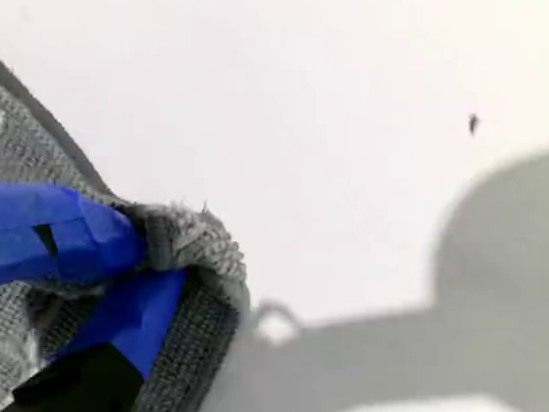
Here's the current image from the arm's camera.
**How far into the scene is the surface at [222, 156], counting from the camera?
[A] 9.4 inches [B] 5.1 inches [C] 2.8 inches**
B

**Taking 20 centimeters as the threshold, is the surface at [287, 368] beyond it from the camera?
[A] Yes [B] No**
B

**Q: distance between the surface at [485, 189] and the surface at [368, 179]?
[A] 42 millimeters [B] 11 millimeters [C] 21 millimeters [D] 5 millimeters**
C

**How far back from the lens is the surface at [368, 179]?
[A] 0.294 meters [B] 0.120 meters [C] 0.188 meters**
B

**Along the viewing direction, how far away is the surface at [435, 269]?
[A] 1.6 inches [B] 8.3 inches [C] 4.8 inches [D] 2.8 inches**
C

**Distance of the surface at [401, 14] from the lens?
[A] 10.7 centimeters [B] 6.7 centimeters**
A

